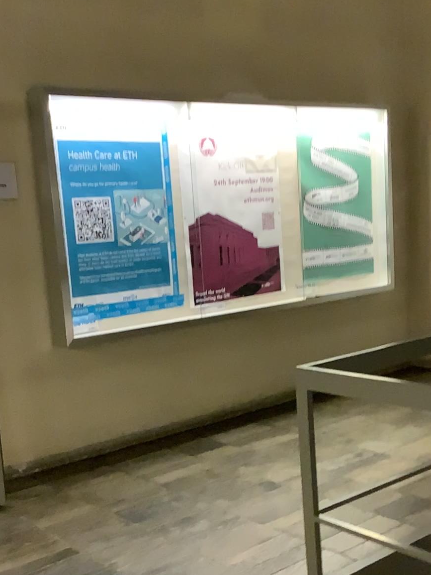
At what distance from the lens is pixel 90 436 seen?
16.2 ft

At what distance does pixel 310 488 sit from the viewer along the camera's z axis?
9.34 feet

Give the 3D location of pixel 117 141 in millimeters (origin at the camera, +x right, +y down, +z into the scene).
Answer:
(-606, -896, 4939)

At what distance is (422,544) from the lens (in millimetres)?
3600

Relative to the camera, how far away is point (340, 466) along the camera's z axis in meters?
4.31

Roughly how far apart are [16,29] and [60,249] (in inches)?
49.3

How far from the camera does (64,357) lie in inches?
188

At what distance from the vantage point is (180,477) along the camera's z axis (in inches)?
175

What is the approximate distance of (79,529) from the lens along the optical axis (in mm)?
3715

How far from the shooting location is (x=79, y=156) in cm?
476

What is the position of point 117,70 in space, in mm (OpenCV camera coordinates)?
(-606, -1331, 4964)

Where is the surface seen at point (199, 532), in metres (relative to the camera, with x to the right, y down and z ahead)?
(-0.08, 1.13, 3.60)

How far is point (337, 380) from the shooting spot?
272cm
